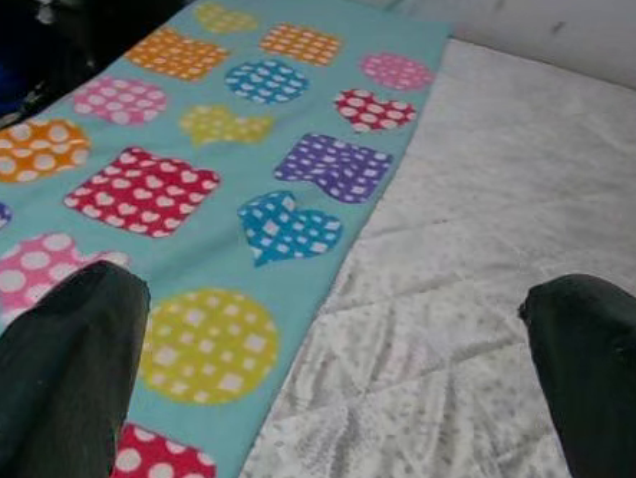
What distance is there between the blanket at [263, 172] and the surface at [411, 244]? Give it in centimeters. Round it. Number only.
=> 21
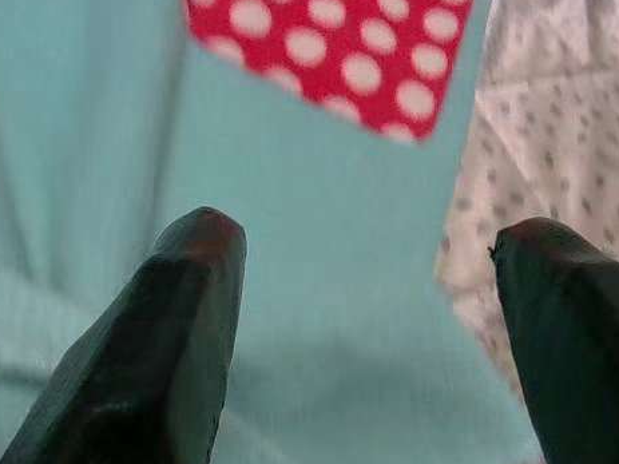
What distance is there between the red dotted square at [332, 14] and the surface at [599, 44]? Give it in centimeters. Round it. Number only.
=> 19
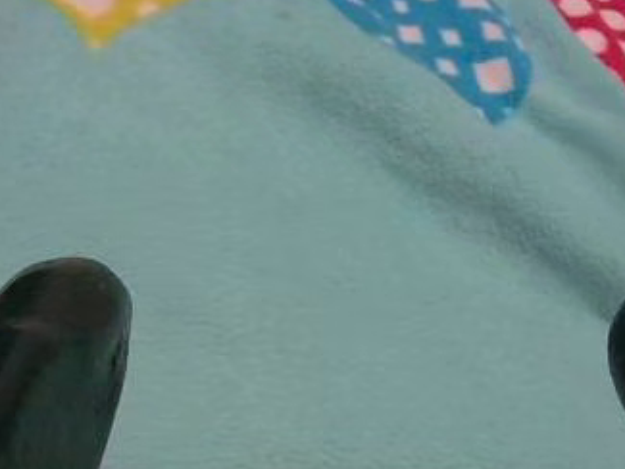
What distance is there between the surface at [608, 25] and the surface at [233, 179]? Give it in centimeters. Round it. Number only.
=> 27
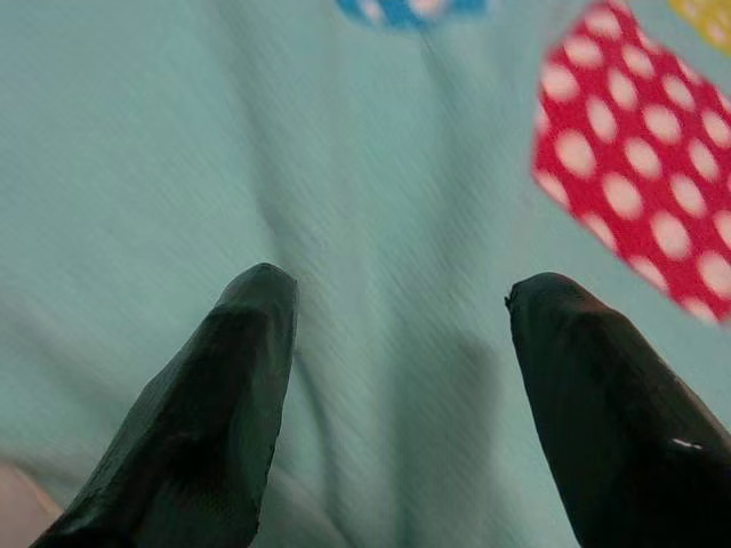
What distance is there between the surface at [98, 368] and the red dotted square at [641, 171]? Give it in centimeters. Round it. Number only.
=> 22
